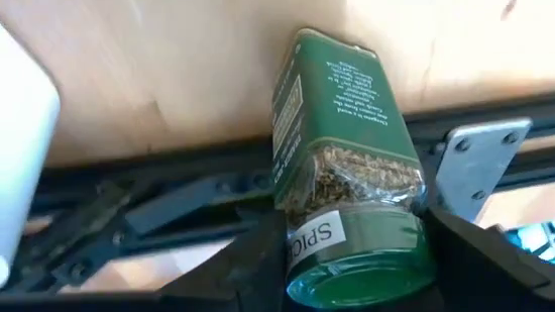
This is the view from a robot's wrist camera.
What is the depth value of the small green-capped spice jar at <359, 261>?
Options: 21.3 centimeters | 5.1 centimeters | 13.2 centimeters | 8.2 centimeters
8.2 centimeters
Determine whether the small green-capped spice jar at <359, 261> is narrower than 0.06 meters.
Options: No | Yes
Yes
